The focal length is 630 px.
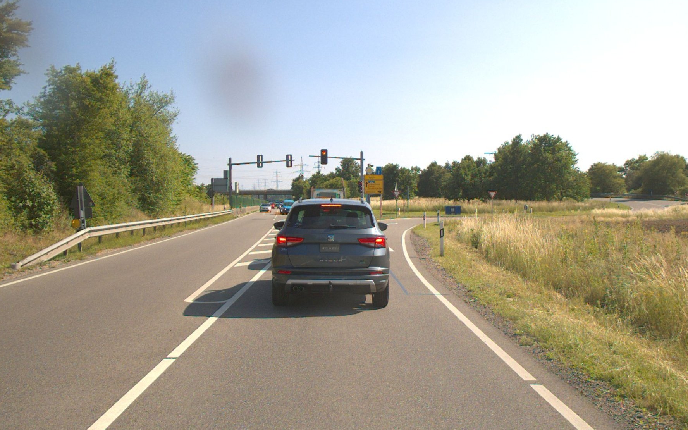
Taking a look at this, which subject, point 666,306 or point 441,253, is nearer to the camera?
point 666,306

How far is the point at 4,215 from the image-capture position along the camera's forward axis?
66.0 feet

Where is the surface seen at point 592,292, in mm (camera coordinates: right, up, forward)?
(4472, -1334, 11235)

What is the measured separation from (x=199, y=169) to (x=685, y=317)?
184 ft

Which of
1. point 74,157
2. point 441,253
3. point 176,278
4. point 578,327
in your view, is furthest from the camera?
point 74,157

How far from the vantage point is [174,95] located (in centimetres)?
3994

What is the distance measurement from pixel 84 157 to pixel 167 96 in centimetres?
1458

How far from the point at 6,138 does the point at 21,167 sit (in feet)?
3.40

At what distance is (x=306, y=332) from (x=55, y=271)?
875 cm

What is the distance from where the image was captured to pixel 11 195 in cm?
2162

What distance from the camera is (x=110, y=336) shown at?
729 centimetres

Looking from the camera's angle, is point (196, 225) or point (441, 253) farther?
point (196, 225)

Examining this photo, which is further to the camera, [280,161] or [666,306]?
[280,161]

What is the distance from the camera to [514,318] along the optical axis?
889cm

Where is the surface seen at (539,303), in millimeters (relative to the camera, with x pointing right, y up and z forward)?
(3215, -1384, 10246)

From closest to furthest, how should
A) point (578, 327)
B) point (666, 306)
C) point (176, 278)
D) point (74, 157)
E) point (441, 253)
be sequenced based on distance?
point (578, 327) → point (666, 306) → point (176, 278) → point (441, 253) → point (74, 157)

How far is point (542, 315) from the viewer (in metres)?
8.87

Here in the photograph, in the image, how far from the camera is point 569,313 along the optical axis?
940cm

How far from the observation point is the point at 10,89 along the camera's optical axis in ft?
62.9

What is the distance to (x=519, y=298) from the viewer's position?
1045 centimetres

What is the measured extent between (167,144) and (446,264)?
2791 cm

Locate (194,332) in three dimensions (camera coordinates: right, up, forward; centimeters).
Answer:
(-180, -135, 759)

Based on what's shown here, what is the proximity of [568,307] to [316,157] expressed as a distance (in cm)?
5050
